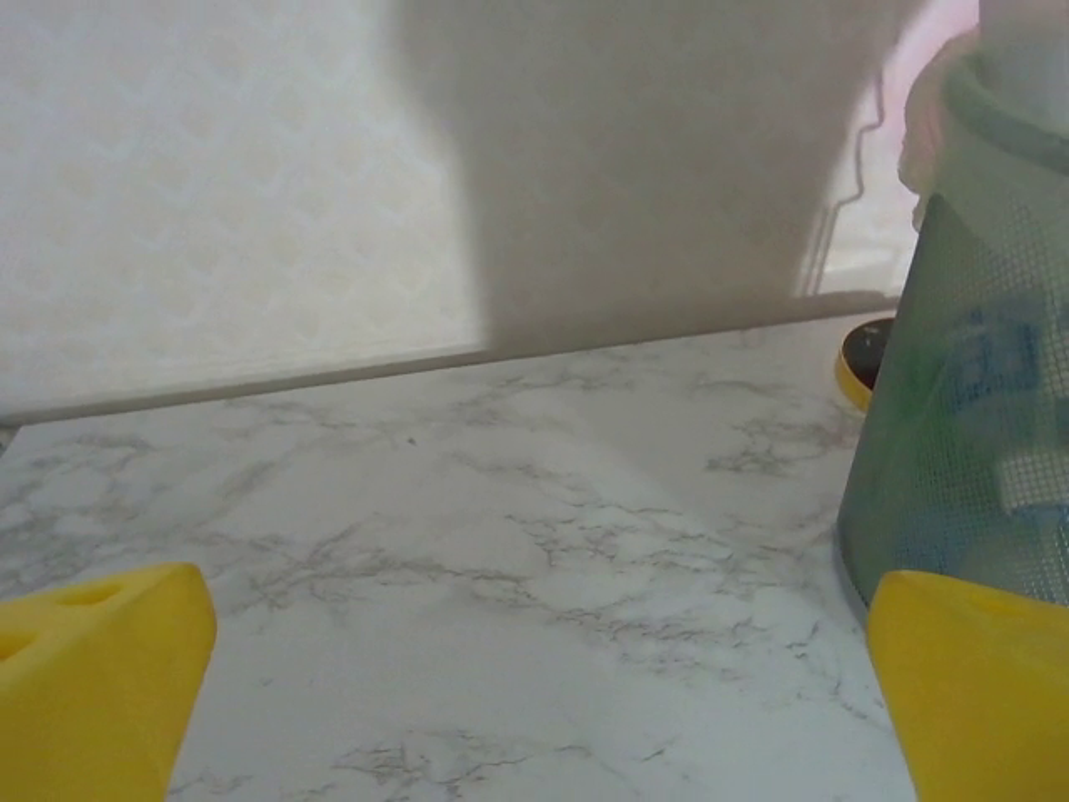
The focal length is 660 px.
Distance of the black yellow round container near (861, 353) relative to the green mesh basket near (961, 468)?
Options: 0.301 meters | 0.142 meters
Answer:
0.301 meters
